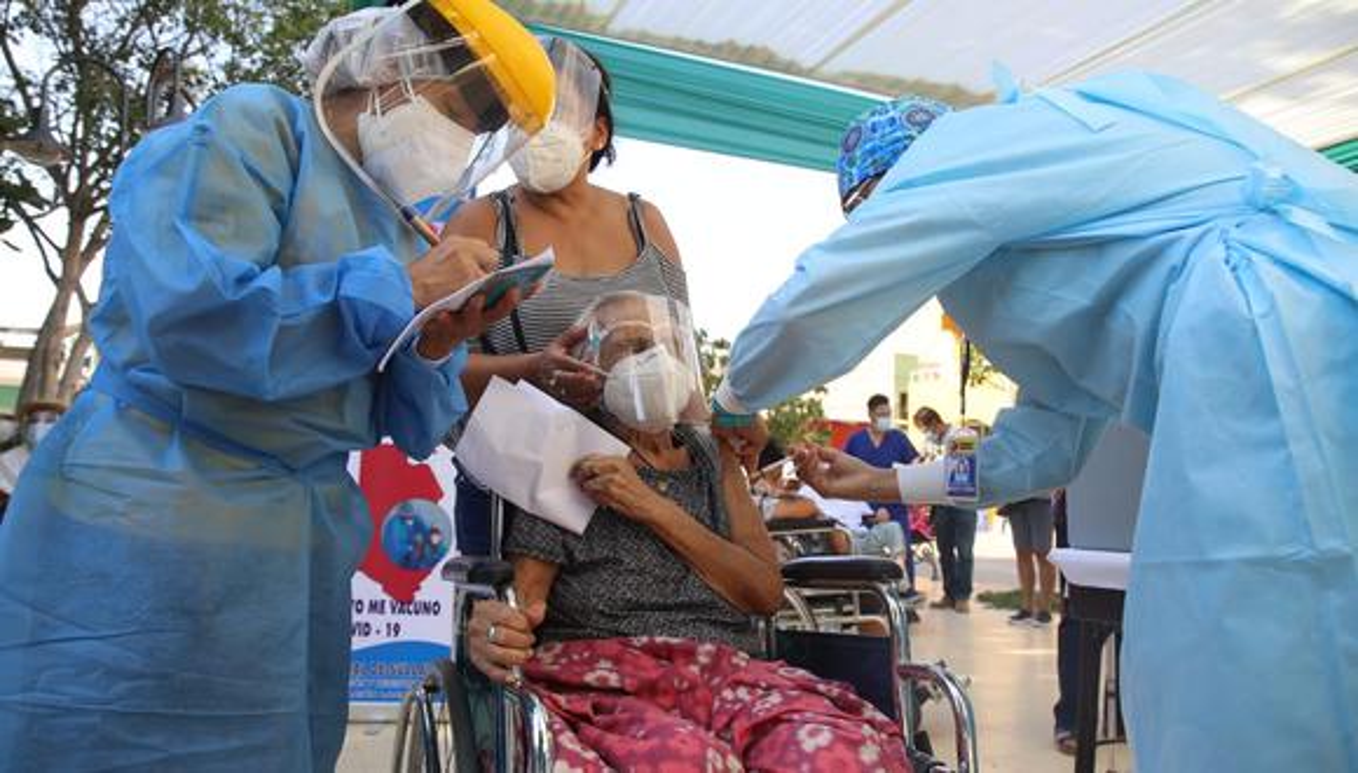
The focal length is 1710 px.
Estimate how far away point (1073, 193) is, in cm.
202.2
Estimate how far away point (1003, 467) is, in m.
2.483
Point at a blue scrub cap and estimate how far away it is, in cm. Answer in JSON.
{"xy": [883, 139], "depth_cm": 235.2}
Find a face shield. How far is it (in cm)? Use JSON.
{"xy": [565, 122], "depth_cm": 264.0}
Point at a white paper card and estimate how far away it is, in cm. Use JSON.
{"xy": [532, 450], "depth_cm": 248.8}
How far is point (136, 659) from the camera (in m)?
1.889
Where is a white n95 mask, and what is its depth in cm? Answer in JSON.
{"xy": [413, 151], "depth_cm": 208.9}
